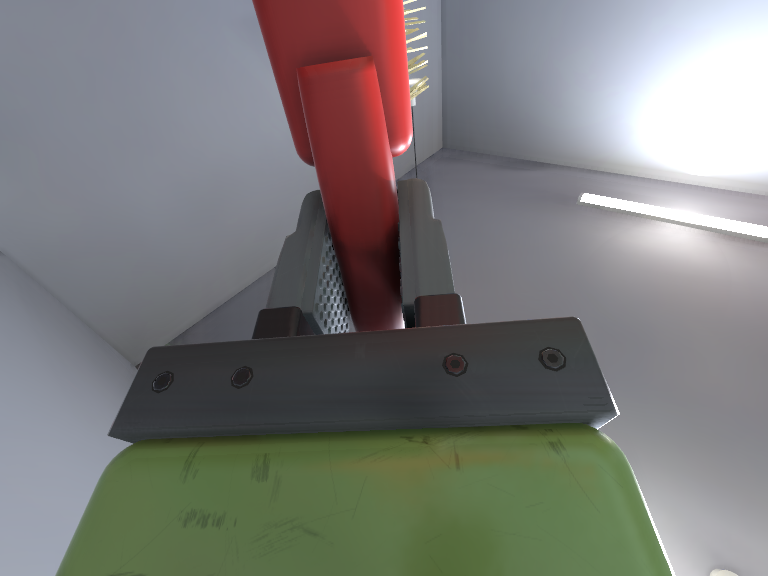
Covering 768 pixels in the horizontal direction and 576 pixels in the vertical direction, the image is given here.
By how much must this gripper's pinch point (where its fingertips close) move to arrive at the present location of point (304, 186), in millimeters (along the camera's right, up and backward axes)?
(-542, 673, -2126)

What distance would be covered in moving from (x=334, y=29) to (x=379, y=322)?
85mm

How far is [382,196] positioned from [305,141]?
27 millimetres

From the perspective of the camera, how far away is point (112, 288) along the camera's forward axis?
5.221ft

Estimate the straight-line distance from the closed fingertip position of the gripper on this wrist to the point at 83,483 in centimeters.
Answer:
59.3

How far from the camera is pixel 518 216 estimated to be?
2353 mm

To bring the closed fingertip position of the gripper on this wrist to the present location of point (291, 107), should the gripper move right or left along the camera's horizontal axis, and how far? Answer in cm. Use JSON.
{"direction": "left", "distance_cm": 2.1}

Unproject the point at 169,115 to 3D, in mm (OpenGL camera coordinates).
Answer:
(-996, 801, -1523)

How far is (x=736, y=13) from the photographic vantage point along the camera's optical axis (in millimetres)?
1800

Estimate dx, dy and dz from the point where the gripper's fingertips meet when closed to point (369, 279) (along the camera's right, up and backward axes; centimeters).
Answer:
(-0.1, -2.2, 1.8)

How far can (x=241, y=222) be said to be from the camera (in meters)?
1.99

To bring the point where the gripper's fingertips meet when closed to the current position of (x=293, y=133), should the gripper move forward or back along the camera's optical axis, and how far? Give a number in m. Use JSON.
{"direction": "back", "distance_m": 0.035}

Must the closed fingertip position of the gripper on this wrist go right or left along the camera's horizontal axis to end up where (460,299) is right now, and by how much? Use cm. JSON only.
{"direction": "right", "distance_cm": 2.3}

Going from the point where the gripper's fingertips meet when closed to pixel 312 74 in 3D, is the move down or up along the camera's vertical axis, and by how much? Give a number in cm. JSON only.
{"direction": "up", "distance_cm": 2.5}

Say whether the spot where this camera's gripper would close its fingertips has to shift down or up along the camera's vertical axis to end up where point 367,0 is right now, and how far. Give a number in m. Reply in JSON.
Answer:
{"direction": "up", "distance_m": 0.039}

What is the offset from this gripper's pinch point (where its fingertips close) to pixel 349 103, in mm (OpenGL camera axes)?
(-4, 20, 49)

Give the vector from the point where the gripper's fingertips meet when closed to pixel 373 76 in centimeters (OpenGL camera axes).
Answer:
(0.2, 2.7, 4.9)

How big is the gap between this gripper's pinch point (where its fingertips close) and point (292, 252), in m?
0.04

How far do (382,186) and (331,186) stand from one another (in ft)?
0.05

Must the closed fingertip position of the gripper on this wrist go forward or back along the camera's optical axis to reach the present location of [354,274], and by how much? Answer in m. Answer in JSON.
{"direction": "back", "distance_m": 0.019}
